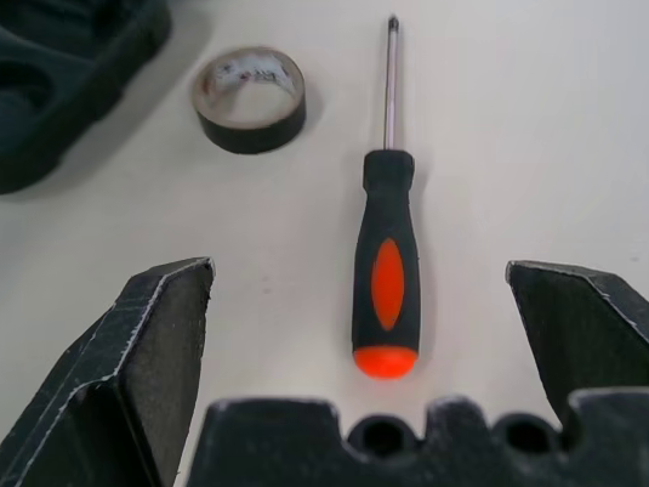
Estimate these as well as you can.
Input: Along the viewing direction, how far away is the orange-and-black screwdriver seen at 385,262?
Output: roughly 18.2 cm
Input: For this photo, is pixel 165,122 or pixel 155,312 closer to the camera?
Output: pixel 155,312
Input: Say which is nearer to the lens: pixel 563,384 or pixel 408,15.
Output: pixel 563,384
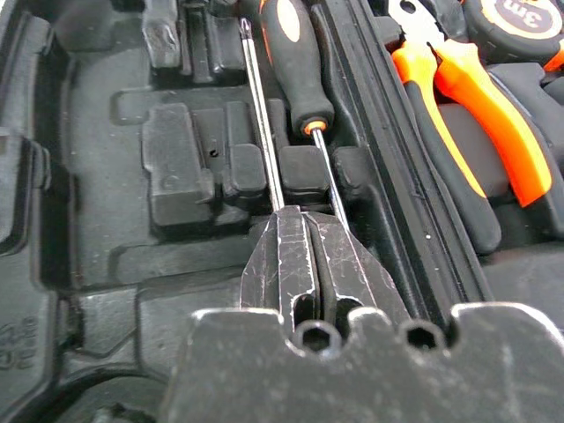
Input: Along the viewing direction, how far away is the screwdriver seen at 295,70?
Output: roughly 15.1 cm
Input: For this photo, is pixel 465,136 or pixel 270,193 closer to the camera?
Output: pixel 270,193
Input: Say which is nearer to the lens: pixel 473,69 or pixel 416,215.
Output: pixel 416,215
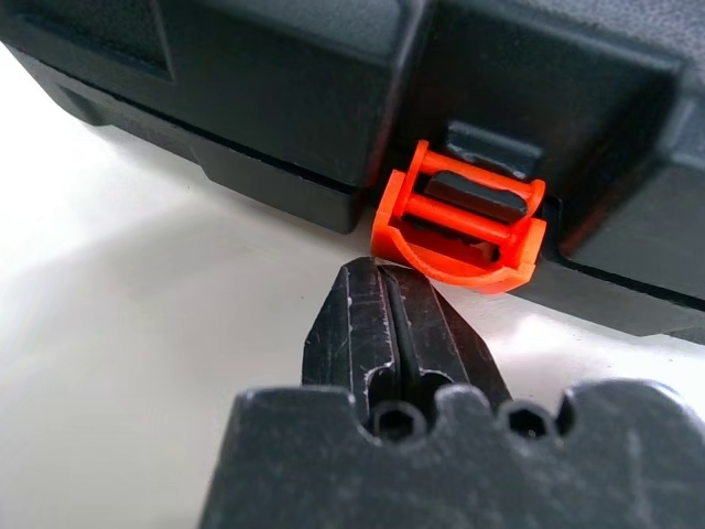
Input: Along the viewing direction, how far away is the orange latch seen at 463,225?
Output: roughly 7.6 cm
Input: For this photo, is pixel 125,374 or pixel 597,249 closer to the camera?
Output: pixel 597,249
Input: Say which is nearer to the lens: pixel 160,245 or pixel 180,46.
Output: pixel 180,46
